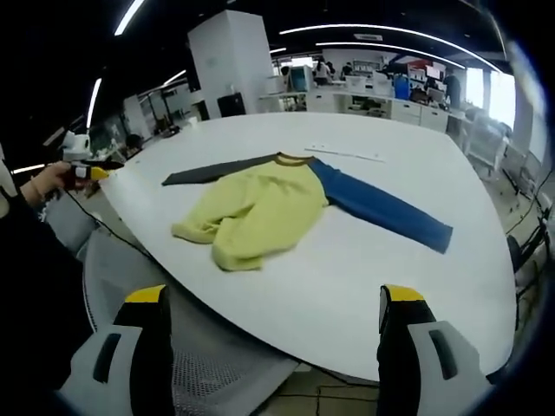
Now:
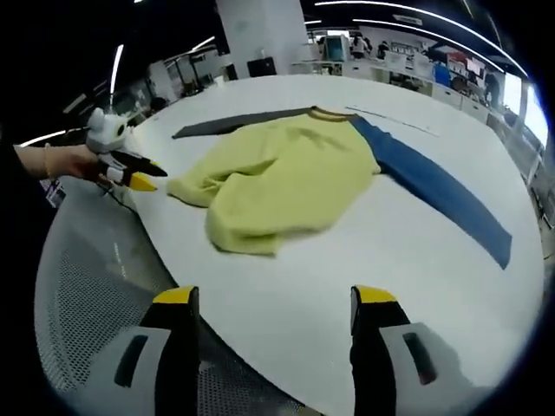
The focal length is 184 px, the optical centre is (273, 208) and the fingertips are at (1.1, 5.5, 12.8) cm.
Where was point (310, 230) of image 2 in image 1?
[282, 249]
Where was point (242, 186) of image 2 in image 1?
[233, 227]
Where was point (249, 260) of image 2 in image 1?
[245, 274]
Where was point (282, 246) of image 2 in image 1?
[265, 262]
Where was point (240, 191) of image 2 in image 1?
[232, 230]
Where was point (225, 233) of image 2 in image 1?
[228, 258]
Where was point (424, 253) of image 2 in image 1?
[362, 255]
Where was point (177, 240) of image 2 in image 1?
[191, 268]
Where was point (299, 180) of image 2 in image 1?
[272, 218]
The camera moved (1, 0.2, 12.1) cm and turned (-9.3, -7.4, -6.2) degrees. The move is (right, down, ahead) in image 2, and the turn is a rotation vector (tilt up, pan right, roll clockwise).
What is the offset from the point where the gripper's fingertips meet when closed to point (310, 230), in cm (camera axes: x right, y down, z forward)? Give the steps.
Same point in image 1: (282, 249)
Lens distortion: small
Corrected for the turn = (282, 249) rotated by (9.3, 7.4, 6.2) degrees = (303, 221)
Shift in y = 221 − 230 = -9 px, too small to triangulate
Depth by eye ≈ 20.7 cm
Right of the camera = (x − centre x) × depth / focal length = (310 − 273) × 20.7 / 184 = 4.2 cm
Down from the camera = (y − centre y) × depth / focal length = (230 − 208) × 20.7 / 184 = 2.5 cm
From the fingertips = (right, down, depth) − fingertips = (4.2, 2.5, 20.7) − (1.1, 5.5, 12.8) = (3.1, -3.0, 7.9) cm
Between the fingers? no
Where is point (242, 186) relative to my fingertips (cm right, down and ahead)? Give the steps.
Same point in image 1: (233, 227)
Lens distortion: small
Corrected for the turn = (233, 227) rotated by (9.3, 7.4, 6.2) degrees = (257, 194)
Shift in x = 257 − 242 = 15 px
Pixels from centre = 257 − 273 = -16 px
Depth = (focal length × move right − pixels from centre × move ahead) / shift = (184 × 1 − (-16) × 12.1) / 15 = (184 − (-193.6)) / 15 = 377.6 / 15 = 25.2 cm
Right of the camera ≈ -4.4 cm
Down from the camera ≈ -3.1 cm
From the fingertips = (right, down, depth) − fingertips = (-4.4, -3.1, 25.2) − (1.1, 5.5, 12.8) = (-5.5, -8.6, 12.4) cm
Between the fingers? no
